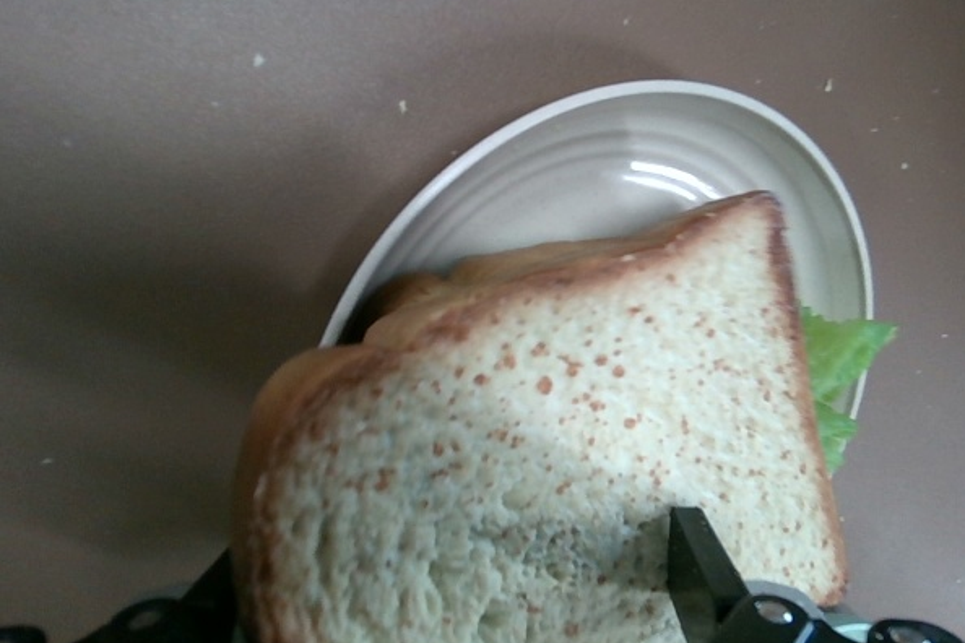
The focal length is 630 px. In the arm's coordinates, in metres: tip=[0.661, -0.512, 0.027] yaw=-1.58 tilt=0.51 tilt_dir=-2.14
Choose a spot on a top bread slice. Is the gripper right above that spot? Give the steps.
Top bread slice: pixel (460, 481)
Spot straight below the gripper: (485, 519)
Gap right in the picture: about -0.014 m
Gap up in the picture: about 0.036 m
Picture right, in the arm's axes = (cos(yaw), sin(yaw)) = (cos(-1.58), sin(-1.58)) = (-0.009, -1.000)
Picture up, in the arm's axes = (-sin(yaw), cos(yaw)) = (1.000, -0.009)
Move = gap right * picture right + gap up * picture up = -0.014 * (-0.009, -1.000) + 0.036 * (1.000, -0.009) = (0.036, 0.014) m
Goal = tip + move = (0.661, -0.512) + (0.036, 0.014) = (0.697, -0.498) m
Length of the move = sqrt(0.036^2 + 0.014^2) = 0.039 m
Lined up (within 0.02 m)? 0.039 >= 0.02, so no
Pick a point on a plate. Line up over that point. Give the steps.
Plate: pixel (611, 159)
Spot straight below the gripper: (485, 519)
Gap right in the picture: about 0.055 m
Gap up in the picture: about 0.085 m
Picture right, in the arm's axes = (cos(yaw), sin(yaw)) = (cos(-1.58), sin(-1.58)) = (-0.009, -1.000)
Picture up, in the arm's axes = (-sin(yaw), cos(yaw)) = (1.000, -0.009)
Move = gap right * picture right + gap up * picture up = 0.055 * (-0.009, -1.000) + 0.085 * (1.000, -0.009) = (0.085, -0.056) m
Goal = tip + move = (0.661, -0.512) + (0.085, -0.056) = (0.746, -0.568) m
Length of the move = sqrt(0.085^2 + (-0.056)^2) = 0.102 m
Lined up before moving (within 0.02 m)? 0.102 >= 0.02, so no
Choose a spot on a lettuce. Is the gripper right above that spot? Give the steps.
Lettuce: pixel (842, 348)
Spot straight below the gripper: (485, 519)
Gap right in the picture: about 0.115 m
Gap up in the picture: about 0.028 m
Picture right, in the arm's axes = (cos(yaw), sin(yaw)) = (cos(-1.58), sin(-1.58)) = (-0.009, -1.000)
Picture up, in the arm's axes = (-sin(yaw), cos(yaw)) = (1.000, -0.009)
Move = gap right * picture right + gap up * picture up = 0.115 * (-0.009, -1.000) + 0.028 * (1.000, -0.009) = (0.027, -0.115) m
Goal = tip + move = (0.661, -0.512) + (0.027, -0.115) = (0.688, -0.627) m
Length of the move = sqrt(0.027^2 + (-0.115)^2) = 0.118 m
Lined up (within 0.02 m)? 0.118 >= 0.02, so no
